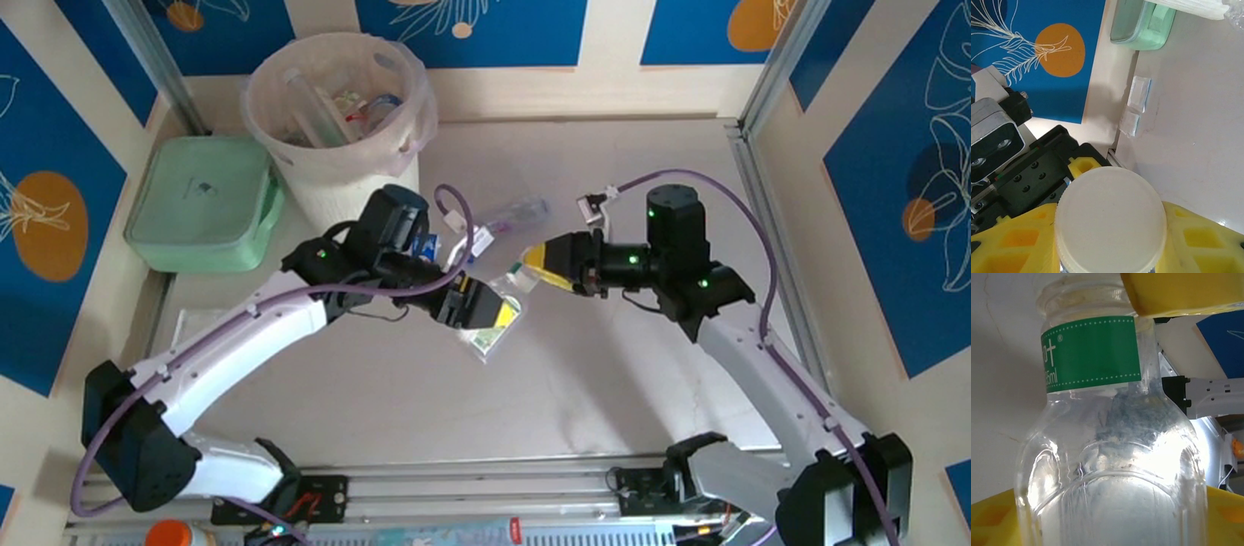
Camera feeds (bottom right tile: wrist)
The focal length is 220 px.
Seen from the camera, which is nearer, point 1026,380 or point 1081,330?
point 1081,330

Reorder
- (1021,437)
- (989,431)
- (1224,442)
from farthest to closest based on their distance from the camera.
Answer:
(1224,442)
(1021,437)
(989,431)

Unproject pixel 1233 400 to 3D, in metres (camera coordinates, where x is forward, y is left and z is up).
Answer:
(0.352, -0.204, 0.014)

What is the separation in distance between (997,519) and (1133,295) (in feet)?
0.26

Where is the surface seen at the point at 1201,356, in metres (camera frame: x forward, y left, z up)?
(0.673, -0.288, 0.163)

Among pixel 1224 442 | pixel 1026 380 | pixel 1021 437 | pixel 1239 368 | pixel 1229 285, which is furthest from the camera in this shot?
pixel 1224 442

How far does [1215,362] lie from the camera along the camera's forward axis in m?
0.67

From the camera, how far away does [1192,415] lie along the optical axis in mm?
375

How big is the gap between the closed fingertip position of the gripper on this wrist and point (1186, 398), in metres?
0.32

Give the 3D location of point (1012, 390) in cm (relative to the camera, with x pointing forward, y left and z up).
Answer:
(33.2, 14.0, 2.7)

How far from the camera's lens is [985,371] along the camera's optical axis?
0.31 m

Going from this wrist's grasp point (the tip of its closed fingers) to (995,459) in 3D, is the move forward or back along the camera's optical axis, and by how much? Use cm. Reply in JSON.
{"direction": "forward", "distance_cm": 20.1}

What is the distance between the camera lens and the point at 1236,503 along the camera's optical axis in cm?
6.9

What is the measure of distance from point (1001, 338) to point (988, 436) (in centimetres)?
15.0

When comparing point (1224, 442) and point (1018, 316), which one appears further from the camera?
point (1224, 442)

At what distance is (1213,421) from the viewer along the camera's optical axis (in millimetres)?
841

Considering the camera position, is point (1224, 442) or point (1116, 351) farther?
point (1224, 442)

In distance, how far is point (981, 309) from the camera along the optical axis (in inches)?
12.98

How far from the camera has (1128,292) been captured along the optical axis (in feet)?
0.21

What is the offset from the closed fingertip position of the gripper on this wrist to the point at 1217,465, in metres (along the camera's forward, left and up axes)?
(0.675, -0.381, -0.160)

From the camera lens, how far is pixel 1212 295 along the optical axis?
6.4 cm

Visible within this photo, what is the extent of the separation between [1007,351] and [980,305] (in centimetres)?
7.5

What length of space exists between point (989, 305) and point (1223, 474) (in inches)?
32.93

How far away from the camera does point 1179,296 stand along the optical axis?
0.06 metres

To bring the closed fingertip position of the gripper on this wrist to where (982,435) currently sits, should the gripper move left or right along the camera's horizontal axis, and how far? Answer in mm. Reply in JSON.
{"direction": "left", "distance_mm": 165}

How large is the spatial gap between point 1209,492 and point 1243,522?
1.6 cm
